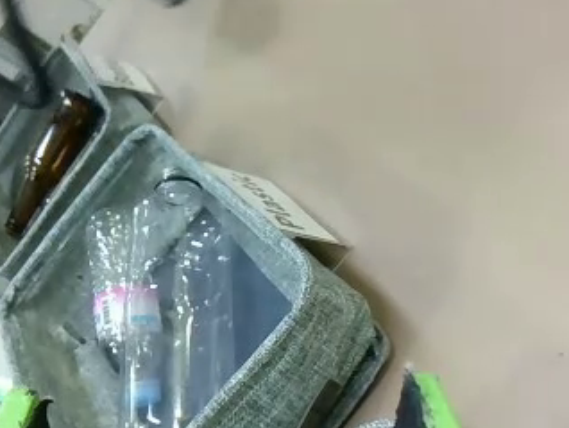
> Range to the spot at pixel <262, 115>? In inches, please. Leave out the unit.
23.1
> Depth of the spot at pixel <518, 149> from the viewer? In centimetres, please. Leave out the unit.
40.3
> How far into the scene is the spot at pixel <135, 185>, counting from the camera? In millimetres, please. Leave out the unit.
555
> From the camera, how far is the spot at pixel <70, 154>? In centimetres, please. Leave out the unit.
75.2
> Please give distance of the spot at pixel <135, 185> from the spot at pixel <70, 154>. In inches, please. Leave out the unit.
9.4
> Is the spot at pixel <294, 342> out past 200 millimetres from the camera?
yep
